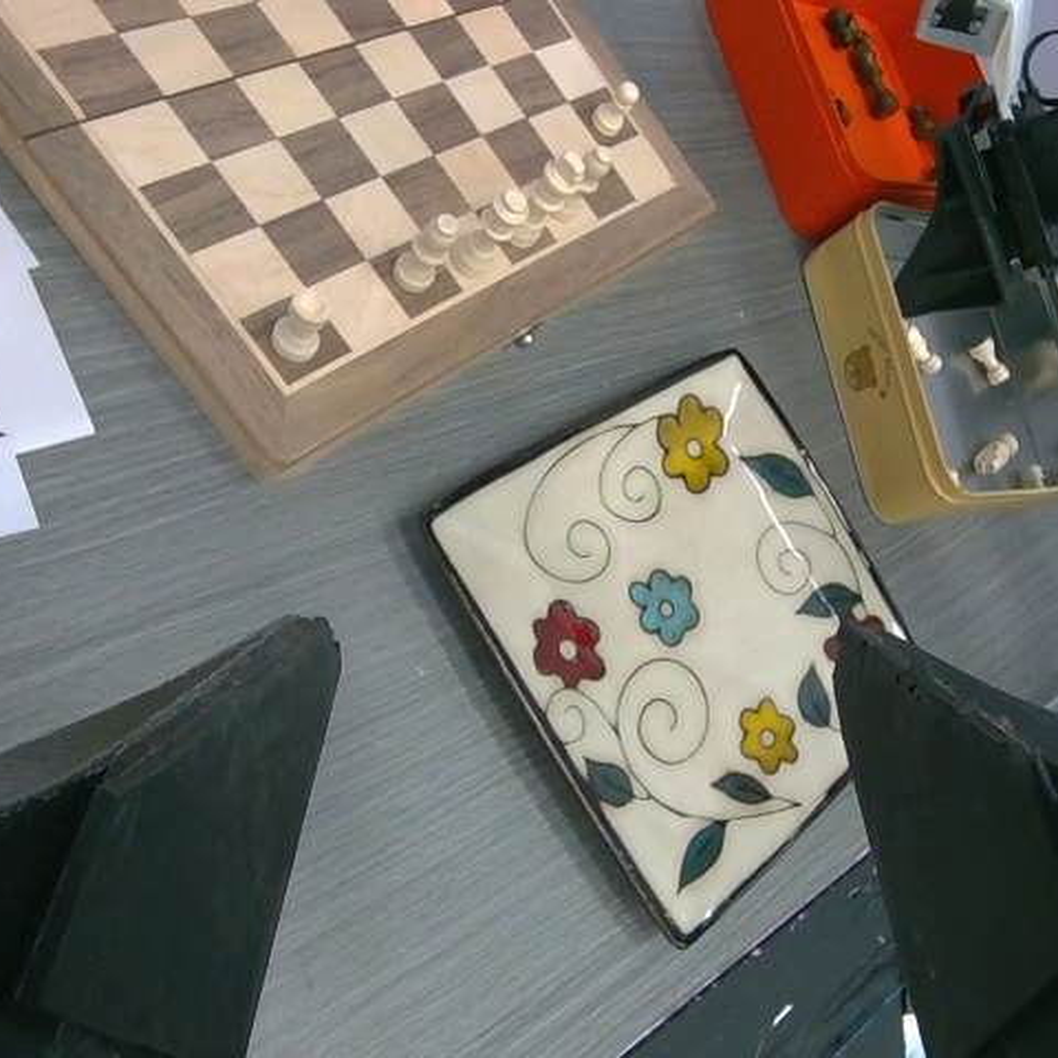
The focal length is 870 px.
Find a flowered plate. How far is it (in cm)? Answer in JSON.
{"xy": [655, 571], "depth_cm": 40.5}
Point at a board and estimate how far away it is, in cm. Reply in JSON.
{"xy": [234, 155], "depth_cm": 33.7}
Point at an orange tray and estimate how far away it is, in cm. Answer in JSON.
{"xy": [832, 166], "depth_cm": 50.5}
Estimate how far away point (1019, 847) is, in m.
0.086
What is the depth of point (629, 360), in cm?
44.4
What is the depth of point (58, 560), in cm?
29.2
